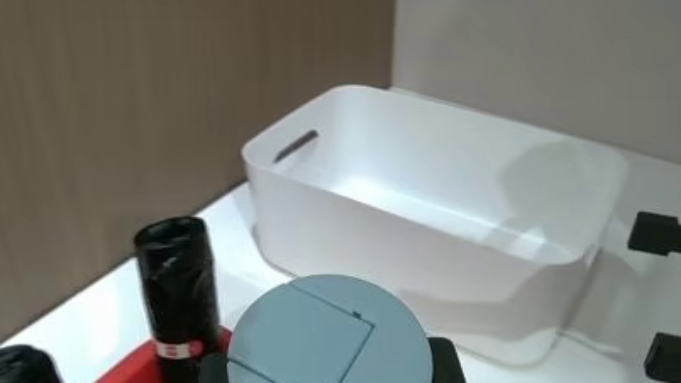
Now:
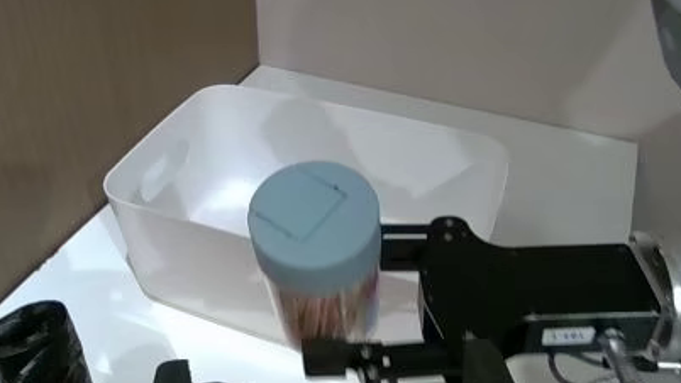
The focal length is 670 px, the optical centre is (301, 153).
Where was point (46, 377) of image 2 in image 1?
[182, 274]
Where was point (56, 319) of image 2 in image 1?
[196, 229]
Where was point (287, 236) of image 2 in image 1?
moved
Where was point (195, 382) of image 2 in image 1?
hidden
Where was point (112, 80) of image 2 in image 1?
[259, 72]
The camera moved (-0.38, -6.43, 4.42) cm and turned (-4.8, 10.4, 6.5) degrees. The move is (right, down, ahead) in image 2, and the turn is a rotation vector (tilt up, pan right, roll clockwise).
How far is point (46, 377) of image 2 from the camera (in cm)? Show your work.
In image 1: (182, 274)
Lens distortion: small
Without the rotation = (182, 274) rotated by (4.8, -10.4, -6.5) degrees = (66, 241)
Disparity in y = 241 - 377 = -136 px
Pixels from centre = 241 - 153 = 88 px
Depth = (focal length · move down - pixels from centre · move ahead) / disparity = (670 · (-6.43) - 88 · 4.42) / (-136) = (-4308.1 - 388.96) / (-136) = -4697.06 / (-136) = 34.5 cm
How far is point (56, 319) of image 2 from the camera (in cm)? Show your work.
In image 1: (196, 229)
Lens distortion: small
Without the rotation = (196, 229) rotated by (4.8, -10.4, -6.5) degrees = (74, 194)
Disparity in y = 194 - 319 = -125 px
Pixels from centre = 194 - 153 = 41 px
Depth = (focal length · move down - pixels from centre · move ahead) / disparity = (670 · (-6.43) - 41 · 4.42) / (-125) = (-4308.1 - 181.22) / (-125) = -4489.32 / (-125) = 35.9 cm
